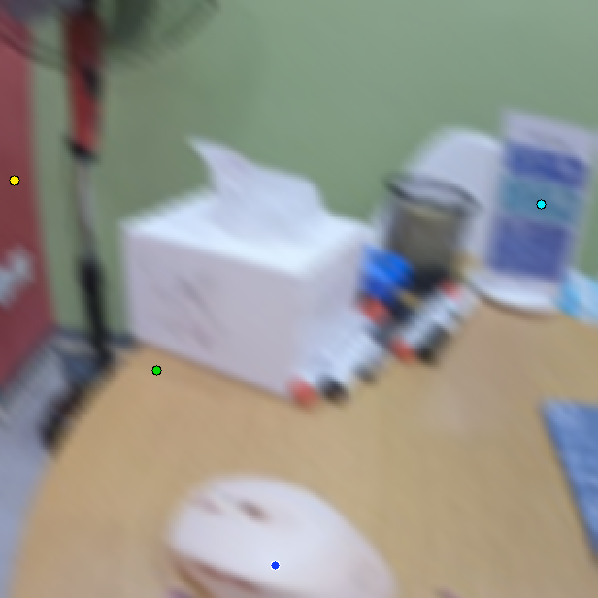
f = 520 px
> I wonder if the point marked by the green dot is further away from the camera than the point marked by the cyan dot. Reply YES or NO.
NO
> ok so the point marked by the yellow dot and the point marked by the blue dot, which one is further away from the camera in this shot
The point marked by the yellow dot
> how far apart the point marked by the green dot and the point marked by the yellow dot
Roughly 1.222 m
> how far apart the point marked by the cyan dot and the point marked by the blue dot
Roughly 0.429 m
